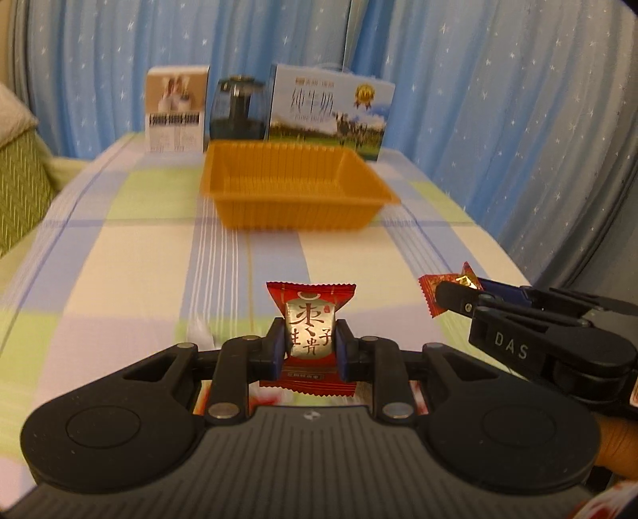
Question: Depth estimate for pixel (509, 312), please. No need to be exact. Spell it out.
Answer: five inches

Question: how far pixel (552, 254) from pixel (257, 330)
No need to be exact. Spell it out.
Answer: forty-eight inches

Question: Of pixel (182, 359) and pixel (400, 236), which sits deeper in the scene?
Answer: pixel (400, 236)

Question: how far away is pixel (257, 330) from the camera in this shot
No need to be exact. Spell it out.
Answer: eleven inches

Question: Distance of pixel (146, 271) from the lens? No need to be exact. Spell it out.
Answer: thirteen inches

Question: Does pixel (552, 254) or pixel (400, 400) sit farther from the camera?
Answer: pixel (552, 254)

